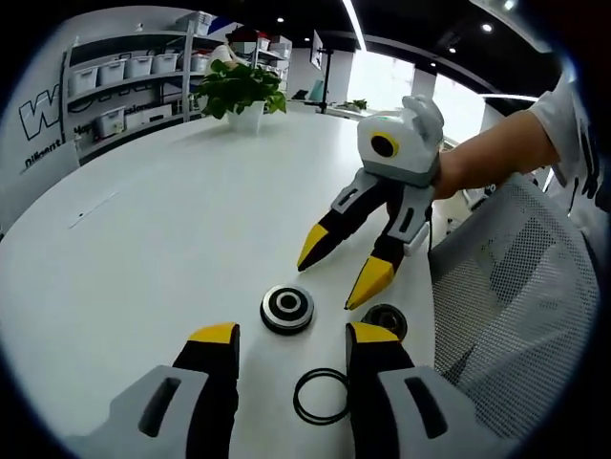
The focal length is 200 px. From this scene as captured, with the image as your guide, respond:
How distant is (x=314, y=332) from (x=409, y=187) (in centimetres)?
15.6

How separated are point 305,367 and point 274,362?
24 millimetres

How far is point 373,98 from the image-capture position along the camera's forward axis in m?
4.07

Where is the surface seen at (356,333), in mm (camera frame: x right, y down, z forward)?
(28, 51, 91)

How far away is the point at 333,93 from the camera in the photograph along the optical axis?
170.13 inches

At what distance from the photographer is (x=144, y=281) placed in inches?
6.36

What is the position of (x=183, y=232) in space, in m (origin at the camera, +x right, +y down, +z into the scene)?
(-0.150, 0.001, 0.228)

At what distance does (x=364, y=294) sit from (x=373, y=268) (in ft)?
0.07

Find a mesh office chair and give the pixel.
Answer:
(516, 277)

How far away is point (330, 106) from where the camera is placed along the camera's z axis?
3280 millimetres

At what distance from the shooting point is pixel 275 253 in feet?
0.73

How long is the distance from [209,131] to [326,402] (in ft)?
2.93

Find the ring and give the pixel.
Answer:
(322, 396)

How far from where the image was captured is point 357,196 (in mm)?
198

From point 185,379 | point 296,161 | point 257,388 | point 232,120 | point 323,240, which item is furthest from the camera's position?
point 232,120

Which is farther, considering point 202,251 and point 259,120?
point 259,120

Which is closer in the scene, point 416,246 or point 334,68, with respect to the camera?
point 416,246

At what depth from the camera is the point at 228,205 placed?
0.941 feet

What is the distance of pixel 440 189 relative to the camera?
0.583 ft
